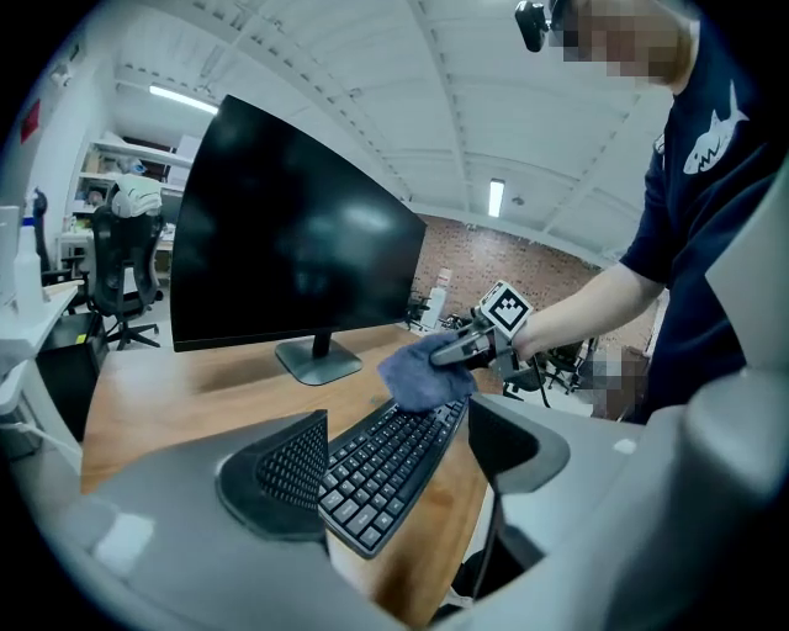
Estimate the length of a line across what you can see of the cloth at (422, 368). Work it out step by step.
Real size ~ 12.8 cm
Opposite edges: (413, 342), (437, 406)
Size in pixels = sqrt((437 - 413)**2 + (406 - 342)**2) = 68 px
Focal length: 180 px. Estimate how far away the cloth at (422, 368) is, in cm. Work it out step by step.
Distance = focal length * real size / size in pixels = 180 * 12.8 / 68 = 33.9 cm
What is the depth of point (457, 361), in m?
0.332
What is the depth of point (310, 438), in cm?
8.5
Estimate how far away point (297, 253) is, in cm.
29.1
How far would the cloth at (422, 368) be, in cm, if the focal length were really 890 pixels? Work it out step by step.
Distance = focal length * real size / size in pixels = 890 * 12.8 / 68 = 167.5 cm
